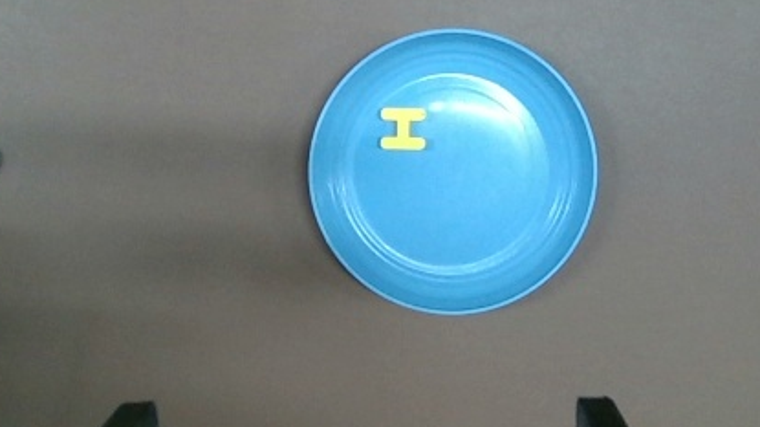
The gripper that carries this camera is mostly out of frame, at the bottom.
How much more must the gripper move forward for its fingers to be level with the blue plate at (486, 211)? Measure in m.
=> 0.339
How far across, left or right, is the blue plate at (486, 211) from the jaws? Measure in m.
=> 0.064 right
